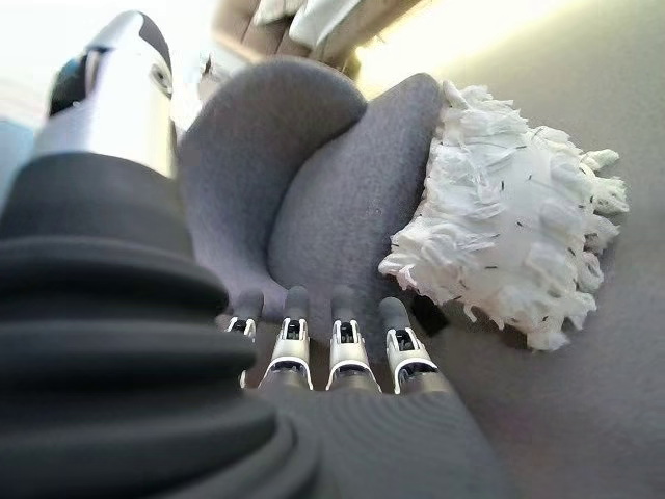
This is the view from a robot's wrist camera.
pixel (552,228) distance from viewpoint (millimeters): 557
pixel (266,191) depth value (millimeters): 1132
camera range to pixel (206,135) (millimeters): 1074
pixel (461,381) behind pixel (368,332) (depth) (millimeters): 154
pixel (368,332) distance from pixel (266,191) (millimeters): 676
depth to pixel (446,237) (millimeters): 535
